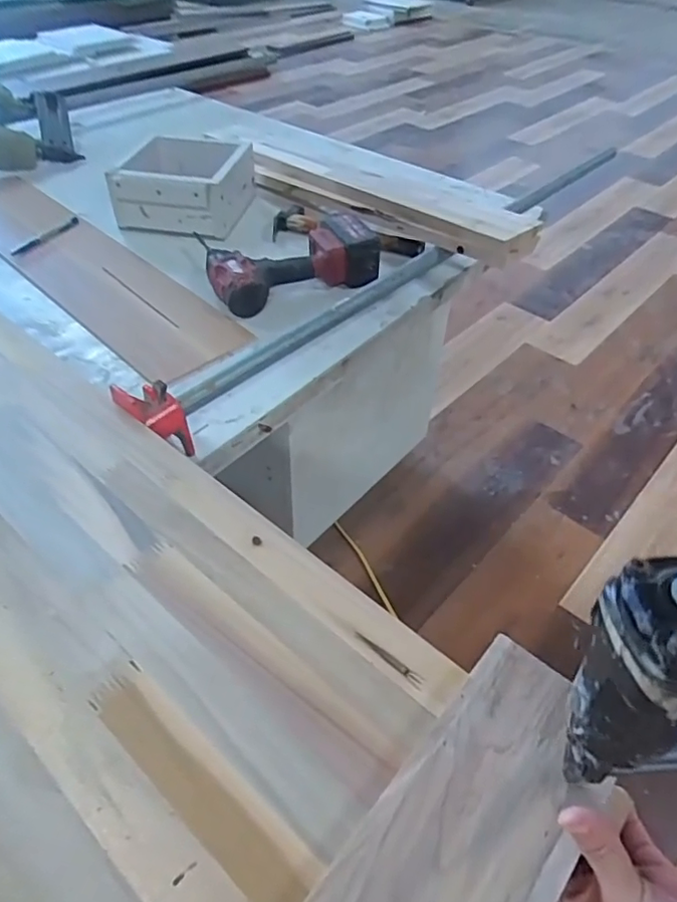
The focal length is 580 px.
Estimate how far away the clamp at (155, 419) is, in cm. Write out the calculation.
Endpoints: (109, 389), (195, 451)
Actual span: about 11.2 cm
Span in pixels = sqrt((195 - 109)^2 + (451 - 389)^2) = 106 px
Depth = focal length * actual span / span in pixels = 580 * 11.2 / 106 = 61.3 cm
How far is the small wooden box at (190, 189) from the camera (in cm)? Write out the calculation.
Endpoints: (105, 179), (256, 194)
Actual span: about 26.5 cm
Span in pixels = sqrt((256 - 105)^2 + (194 - 179)^2) = 152 px
Depth = focal length * actual span / span in pixels = 580 * 26.5 / 152 = 101.1 cm
